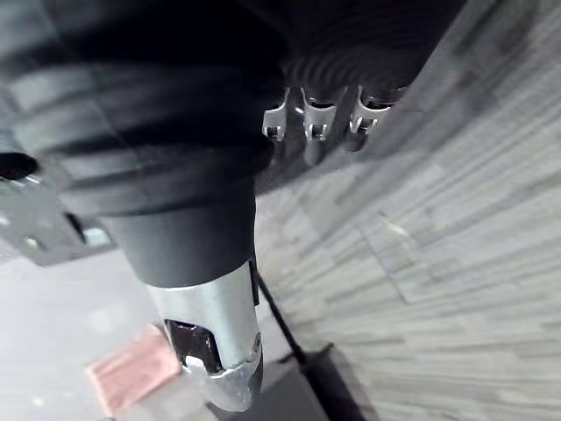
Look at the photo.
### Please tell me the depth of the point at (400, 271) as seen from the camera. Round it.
31 inches.

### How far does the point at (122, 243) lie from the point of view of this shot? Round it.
3 inches.

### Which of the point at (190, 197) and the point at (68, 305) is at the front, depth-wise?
The point at (190, 197).

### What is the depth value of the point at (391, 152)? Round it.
27 inches.

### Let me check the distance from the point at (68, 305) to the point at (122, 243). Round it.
57 inches.

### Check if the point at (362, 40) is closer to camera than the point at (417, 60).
Yes.

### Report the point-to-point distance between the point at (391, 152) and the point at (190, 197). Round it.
28 inches.

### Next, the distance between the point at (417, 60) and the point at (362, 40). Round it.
2 inches.

